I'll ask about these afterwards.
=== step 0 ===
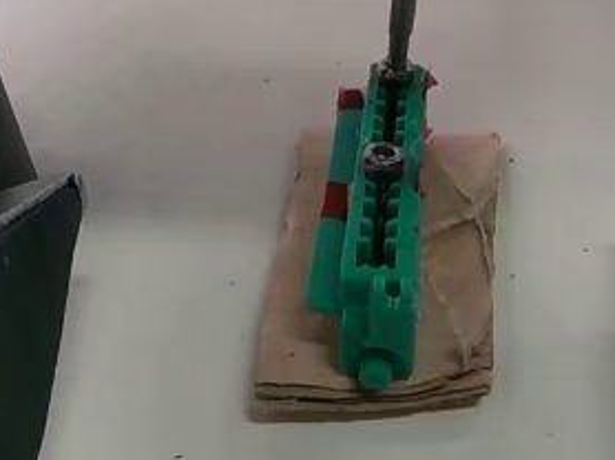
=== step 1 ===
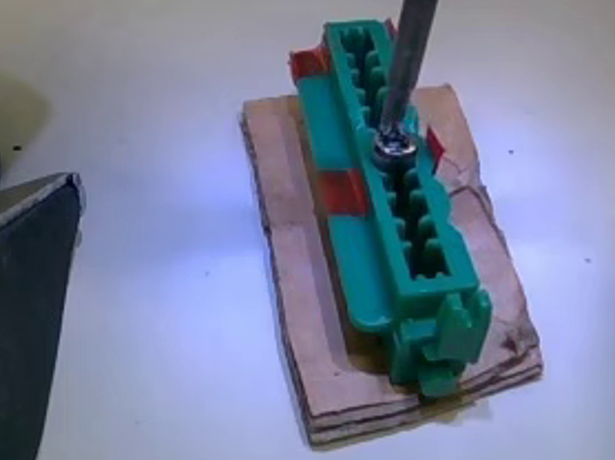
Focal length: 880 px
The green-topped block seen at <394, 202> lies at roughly 92 millimetres from the camera.
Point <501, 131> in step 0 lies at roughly 128 millimetres from the camera.
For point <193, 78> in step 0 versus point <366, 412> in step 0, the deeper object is point <193, 78> in step 0.
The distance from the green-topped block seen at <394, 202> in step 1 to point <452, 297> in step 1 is 14 millimetres.
